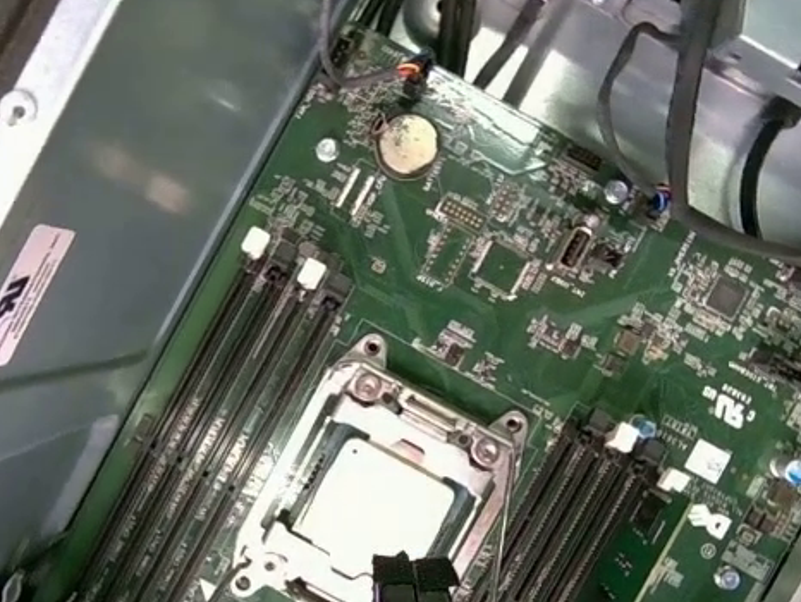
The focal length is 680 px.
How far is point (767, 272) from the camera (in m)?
0.24
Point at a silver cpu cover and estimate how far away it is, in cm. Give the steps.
Position in the image: (384, 470)
Edge pixels: (281, 452), (477, 552)
Size in the image = √((477 − 281)² + (552 − 452)²) = 220 px
True size ≈ 7.6 cm
Distance = focal length × true size ÷ size in the image = 680 × 7.6 ÷ 220 = 23.5 cm
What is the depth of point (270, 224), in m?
0.24
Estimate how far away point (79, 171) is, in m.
0.12
